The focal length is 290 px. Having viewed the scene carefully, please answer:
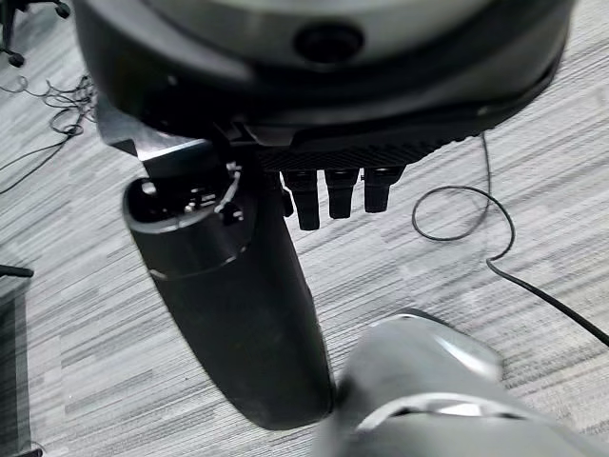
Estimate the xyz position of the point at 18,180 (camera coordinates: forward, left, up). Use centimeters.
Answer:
(123.1, 123.8, 24.9)

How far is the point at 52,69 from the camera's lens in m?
1.39

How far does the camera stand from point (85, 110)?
1194mm

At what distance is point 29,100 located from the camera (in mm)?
1389

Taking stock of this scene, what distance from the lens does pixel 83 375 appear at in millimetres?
831

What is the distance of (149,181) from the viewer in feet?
0.20

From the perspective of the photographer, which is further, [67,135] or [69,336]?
[67,135]

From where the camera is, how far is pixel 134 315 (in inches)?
32.48

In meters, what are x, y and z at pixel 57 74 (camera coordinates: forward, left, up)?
(1.357, 1.180, 0.779)

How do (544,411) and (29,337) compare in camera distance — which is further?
(29,337)

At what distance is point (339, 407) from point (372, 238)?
0.57 metres

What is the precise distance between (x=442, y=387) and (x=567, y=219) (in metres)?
0.63

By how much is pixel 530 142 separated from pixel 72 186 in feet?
4.72

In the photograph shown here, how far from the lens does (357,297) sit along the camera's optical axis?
2.122 feet

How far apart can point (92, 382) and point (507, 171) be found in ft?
3.92

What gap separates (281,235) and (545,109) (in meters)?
0.82

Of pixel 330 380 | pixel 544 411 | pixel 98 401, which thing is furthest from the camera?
pixel 98 401

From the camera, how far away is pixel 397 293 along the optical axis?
0.62 metres

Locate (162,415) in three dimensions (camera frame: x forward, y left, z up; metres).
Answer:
(0.717, 0.356, -0.444)

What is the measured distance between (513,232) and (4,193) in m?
1.87

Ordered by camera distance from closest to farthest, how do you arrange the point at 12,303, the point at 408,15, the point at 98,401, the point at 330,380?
the point at 408,15 < the point at 330,380 < the point at 98,401 < the point at 12,303

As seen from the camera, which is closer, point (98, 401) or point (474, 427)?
point (474, 427)

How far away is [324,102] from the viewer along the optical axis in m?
0.05
